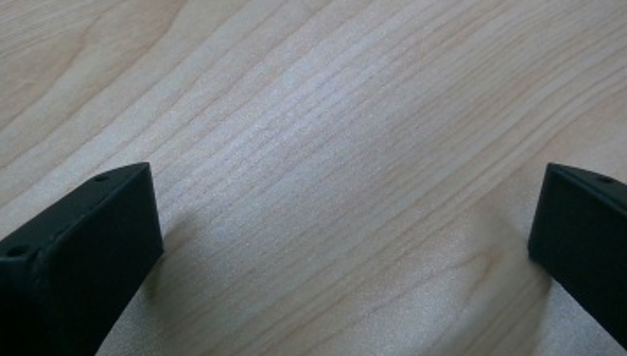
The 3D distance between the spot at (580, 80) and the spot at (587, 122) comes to 1.5 centimetres.
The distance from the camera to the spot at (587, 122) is 11.1 centimetres.
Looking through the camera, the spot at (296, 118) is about 11.1 centimetres away.
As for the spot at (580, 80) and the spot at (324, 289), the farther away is the spot at (580, 80).
